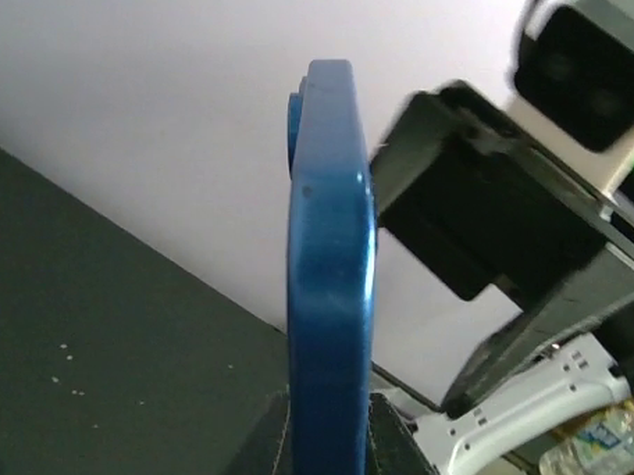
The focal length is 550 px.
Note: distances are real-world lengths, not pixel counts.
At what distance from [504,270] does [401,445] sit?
0.537 ft

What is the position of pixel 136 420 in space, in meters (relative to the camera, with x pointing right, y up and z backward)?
(-0.175, -0.178, -0.534)

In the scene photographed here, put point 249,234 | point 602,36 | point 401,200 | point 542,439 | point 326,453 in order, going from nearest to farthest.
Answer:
point 326,453
point 602,36
point 401,200
point 249,234
point 542,439

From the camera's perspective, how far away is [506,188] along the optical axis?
7.98 inches

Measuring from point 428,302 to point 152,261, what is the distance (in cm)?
40.0

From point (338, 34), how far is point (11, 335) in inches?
18.84

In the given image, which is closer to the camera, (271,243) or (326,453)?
(326,453)

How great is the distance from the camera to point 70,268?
2.031 ft

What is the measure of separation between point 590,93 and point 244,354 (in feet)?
1.962

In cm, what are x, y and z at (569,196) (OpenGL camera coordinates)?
(9.0, 1.5, -19.4)

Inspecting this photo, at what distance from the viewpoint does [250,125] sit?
0.713m

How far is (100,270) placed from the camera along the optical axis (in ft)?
2.125

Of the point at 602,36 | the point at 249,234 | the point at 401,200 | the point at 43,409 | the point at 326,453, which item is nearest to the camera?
the point at 326,453

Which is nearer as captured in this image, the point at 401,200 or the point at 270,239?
the point at 401,200

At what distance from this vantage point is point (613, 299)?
0.178 m

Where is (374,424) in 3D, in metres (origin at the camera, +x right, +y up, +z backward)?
(0.008, -0.027, -0.078)

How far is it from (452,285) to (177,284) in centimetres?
54.3

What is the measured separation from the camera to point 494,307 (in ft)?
2.664

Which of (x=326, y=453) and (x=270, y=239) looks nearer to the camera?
(x=326, y=453)

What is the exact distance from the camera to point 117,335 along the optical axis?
1.949 ft

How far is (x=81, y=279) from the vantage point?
61.8 cm

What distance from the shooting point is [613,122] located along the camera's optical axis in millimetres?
167

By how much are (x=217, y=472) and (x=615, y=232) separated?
18.69 inches
